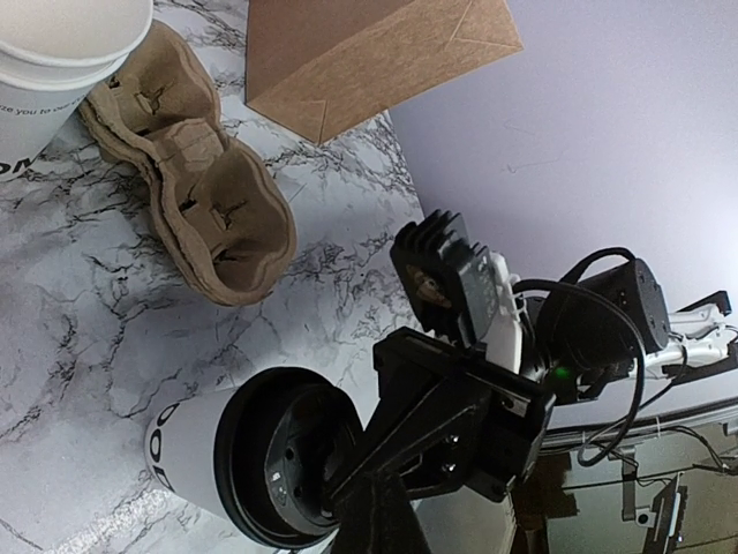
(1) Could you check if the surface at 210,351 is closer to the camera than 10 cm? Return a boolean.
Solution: False
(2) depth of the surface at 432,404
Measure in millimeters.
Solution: About 168 mm.
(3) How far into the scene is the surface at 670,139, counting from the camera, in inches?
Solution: About 20.8 in.
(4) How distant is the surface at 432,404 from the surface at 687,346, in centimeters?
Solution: About 29.9 cm.
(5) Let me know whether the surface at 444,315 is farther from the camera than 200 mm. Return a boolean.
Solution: False
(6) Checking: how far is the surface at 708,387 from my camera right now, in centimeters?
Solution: About 55.9 cm.
